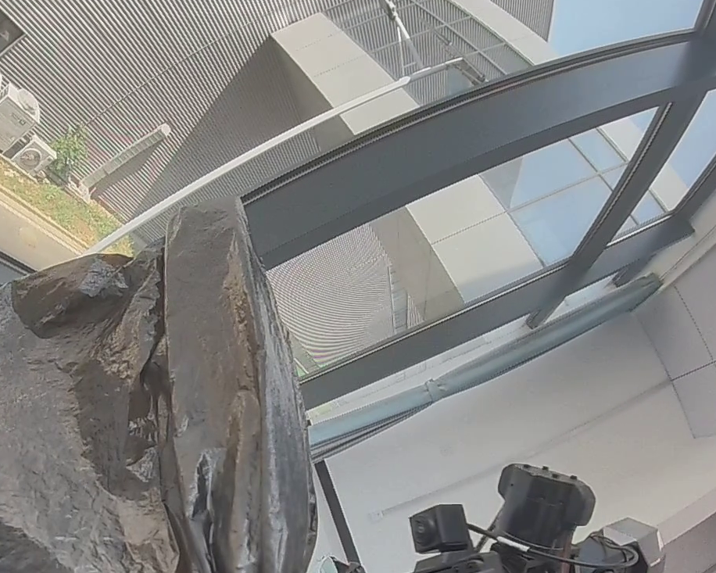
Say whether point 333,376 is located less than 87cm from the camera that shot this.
nope

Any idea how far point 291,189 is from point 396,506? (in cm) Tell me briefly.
Measured point to point, point 291,189 and point 396,506 are 242.5cm apart.

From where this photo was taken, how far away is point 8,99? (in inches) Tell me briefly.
Along the camera's viewing axis, point 8,99 is 20.1in out.

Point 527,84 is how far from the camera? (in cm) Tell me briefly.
The z-distance from the camera to point 527,84 is 97.2cm.

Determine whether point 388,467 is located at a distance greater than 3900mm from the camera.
nope

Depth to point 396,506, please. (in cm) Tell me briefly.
Point 396,506 lies at roughly 258.2cm from the camera.

